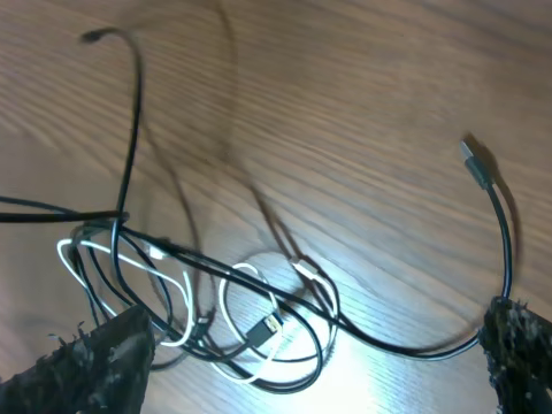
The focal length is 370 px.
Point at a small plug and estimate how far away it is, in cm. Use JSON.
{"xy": [476, 167], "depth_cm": 25.3}
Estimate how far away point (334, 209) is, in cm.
29.4
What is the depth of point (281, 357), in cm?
32.0
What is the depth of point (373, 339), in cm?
29.2
